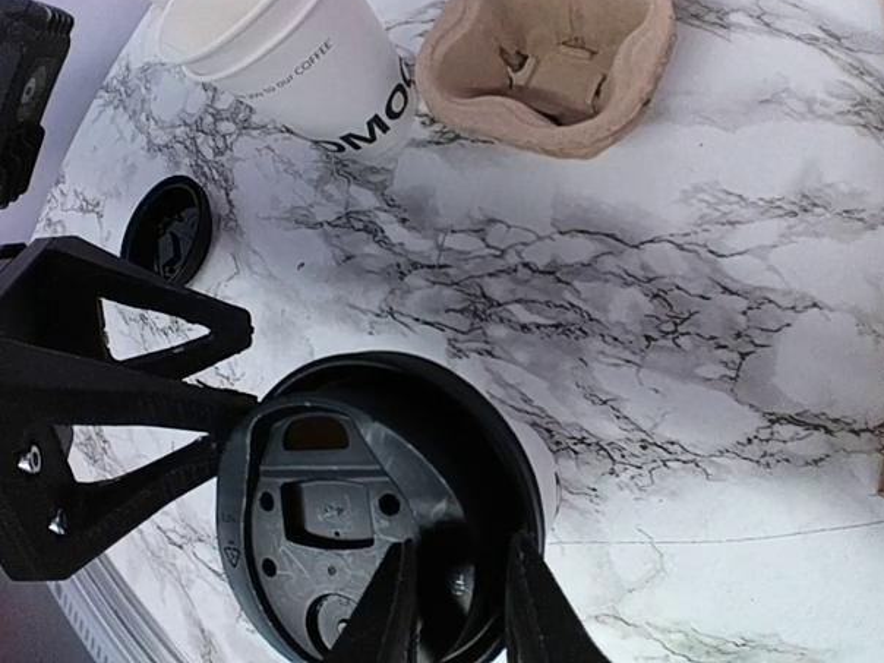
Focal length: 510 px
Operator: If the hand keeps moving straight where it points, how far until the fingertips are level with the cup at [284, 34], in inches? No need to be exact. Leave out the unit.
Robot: 5
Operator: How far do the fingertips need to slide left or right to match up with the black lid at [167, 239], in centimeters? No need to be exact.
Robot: left: 21
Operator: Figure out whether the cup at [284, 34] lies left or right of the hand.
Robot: left
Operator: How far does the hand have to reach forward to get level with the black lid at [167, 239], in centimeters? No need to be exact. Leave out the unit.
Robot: 25
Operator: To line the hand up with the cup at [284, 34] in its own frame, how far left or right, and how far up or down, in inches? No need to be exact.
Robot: left: 3 and up: 4
